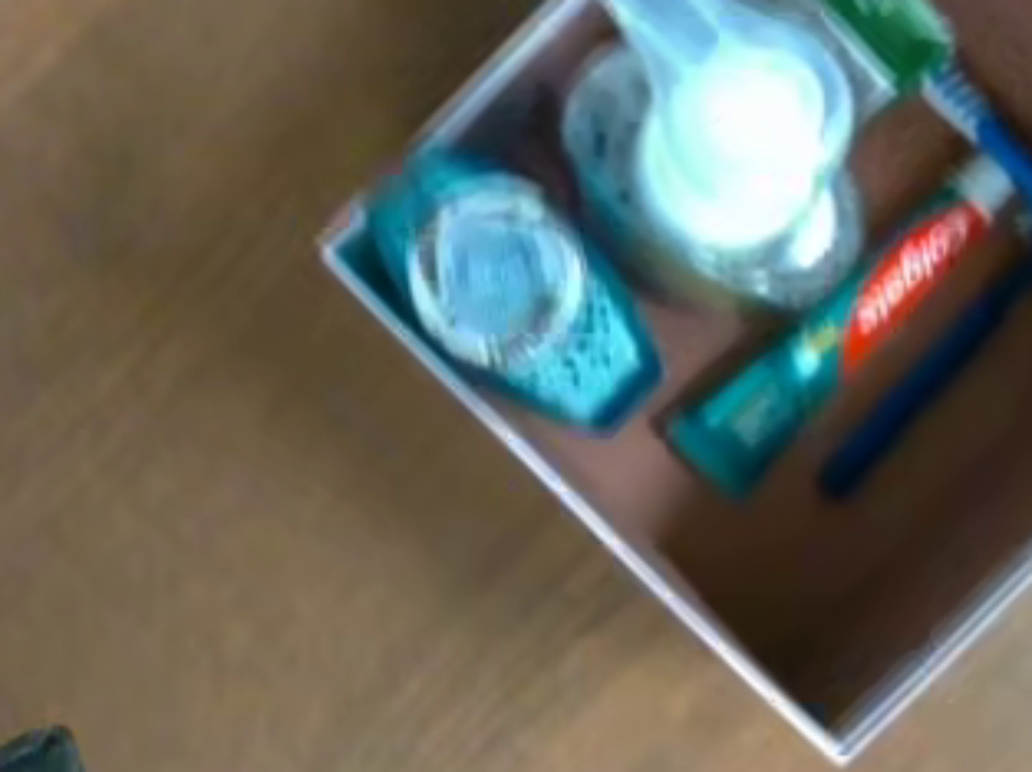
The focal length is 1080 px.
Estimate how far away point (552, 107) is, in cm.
35.0
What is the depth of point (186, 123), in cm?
36.1
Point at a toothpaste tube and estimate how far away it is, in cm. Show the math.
Pixel: (733, 430)
Opposite edges: (697, 470), (998, 169)
Span in the image = sqrt((998 - 697)**2 + (470 - 169)**2) = 426 px
Real span ~ 13.9 cm
Distance from the camera = focal length * real span / span in the image = 1080 * 13.9 / 426 = 35.2 cm
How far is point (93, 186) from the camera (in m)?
0.36
